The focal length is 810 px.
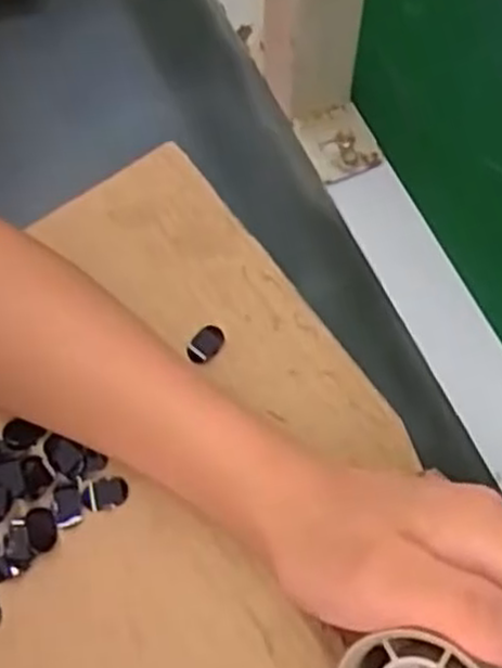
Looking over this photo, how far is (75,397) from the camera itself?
0.35 metres

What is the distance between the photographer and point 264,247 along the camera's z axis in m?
0.42

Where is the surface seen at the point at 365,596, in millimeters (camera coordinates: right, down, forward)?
(38, 85, 273)

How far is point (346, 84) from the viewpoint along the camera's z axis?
430 mm

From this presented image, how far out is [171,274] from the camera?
41.6cm

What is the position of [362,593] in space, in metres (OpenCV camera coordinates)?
(0.037, 0.084, 0.273)

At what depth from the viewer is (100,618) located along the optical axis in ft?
1.19

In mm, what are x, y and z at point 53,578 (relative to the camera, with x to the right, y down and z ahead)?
(-85, 104, 366)

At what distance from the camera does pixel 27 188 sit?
1.687ft

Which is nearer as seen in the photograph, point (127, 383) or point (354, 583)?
point (354, 583)

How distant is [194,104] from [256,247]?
0.384 feet

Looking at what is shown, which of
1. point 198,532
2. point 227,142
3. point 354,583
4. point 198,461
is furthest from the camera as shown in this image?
point 227,142

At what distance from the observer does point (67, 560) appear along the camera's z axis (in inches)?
14.51

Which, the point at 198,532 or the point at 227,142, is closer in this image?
the point at 198,532

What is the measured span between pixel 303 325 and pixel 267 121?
0.13 metres

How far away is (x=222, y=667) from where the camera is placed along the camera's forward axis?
353 millimetres

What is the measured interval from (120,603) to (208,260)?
165 millimetres

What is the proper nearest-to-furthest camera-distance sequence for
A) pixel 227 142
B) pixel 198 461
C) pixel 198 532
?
pixel 198 461 → pixel 198 532 → pixel 227 142

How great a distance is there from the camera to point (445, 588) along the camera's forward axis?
264 mm

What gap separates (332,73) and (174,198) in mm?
108

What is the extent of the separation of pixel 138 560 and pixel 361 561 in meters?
0.13

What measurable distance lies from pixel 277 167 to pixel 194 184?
0.158 feet
